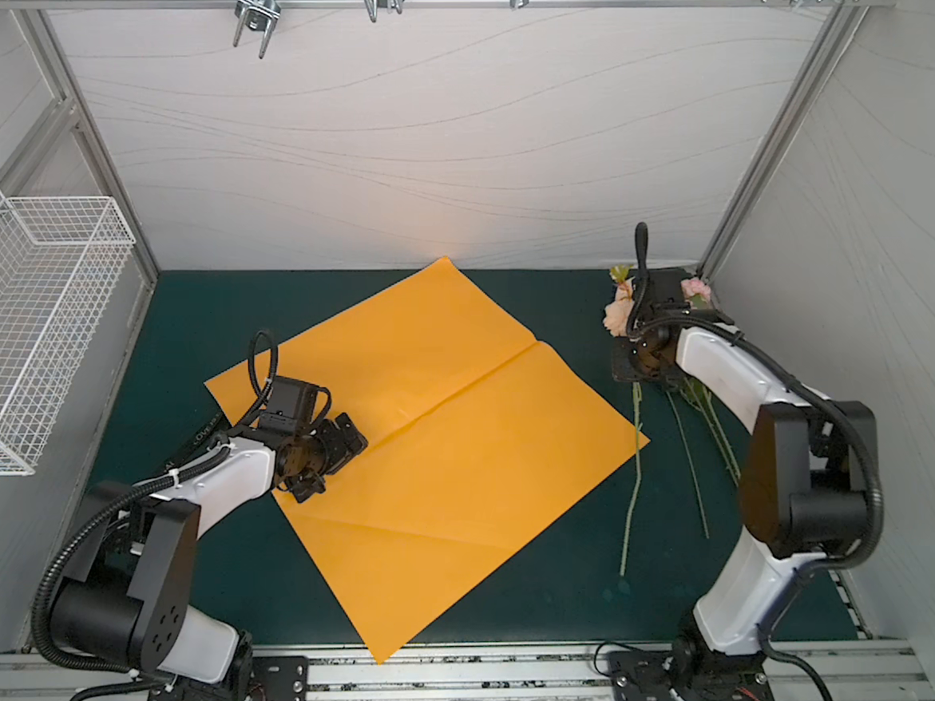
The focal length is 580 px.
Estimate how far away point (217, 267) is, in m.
1.25
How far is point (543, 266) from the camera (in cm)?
129.8
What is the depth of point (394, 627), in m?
0.80
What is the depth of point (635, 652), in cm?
77.5
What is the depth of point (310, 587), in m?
0.84
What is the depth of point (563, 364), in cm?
108.6
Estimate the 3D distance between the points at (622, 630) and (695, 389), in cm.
43.5
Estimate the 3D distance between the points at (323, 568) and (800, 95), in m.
1.06
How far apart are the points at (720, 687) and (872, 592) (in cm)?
35.0
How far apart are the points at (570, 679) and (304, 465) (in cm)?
45.0
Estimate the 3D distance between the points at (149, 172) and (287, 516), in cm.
66.7
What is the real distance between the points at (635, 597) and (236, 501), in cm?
59.4
